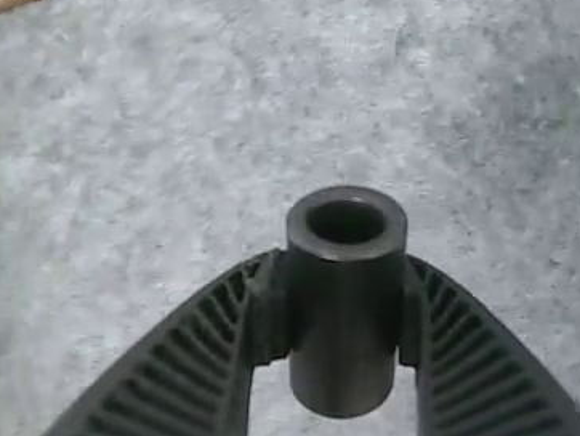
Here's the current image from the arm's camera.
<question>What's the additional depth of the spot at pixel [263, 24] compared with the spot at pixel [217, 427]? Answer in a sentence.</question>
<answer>The front-to-back separation from the spot at pixel [217, 427] back to the spot at pixel [263, 24] is 151 mm.</answer>
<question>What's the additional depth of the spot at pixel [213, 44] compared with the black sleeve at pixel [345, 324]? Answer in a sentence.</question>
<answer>The front-to-back separation from the black sleeve at pixel [345, 324] back to the spot at pixel [213, 44] is 131 mm.</answer>
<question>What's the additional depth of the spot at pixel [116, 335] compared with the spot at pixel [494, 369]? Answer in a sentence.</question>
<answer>The front-to-back separation from the spot at pixel [494, 369] back to the spot at pixel [116, 335] is 149 mm.</answer>
